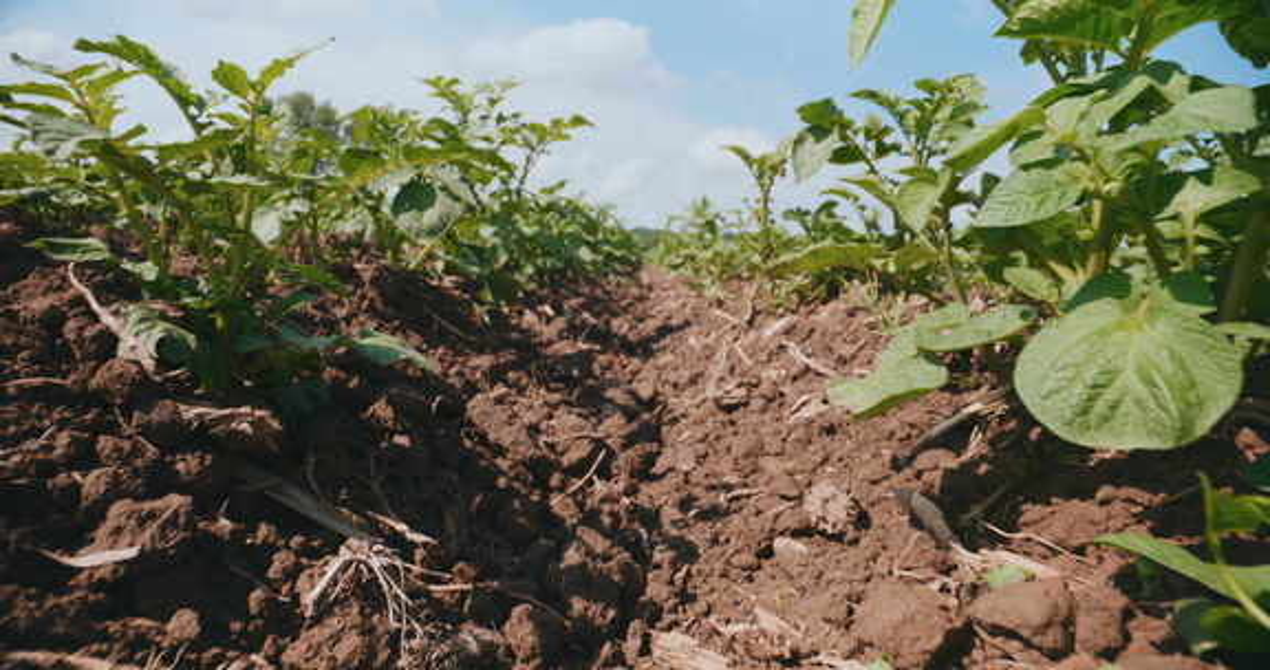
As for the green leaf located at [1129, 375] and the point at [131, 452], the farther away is the point at [131, 452].
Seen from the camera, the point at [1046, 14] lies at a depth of twenty-six centimetres.
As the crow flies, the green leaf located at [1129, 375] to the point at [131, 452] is thirty-one centimetres.
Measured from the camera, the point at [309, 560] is twenty-six centimetres away.
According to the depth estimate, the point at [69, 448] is twenty-five centimetres from the camera.
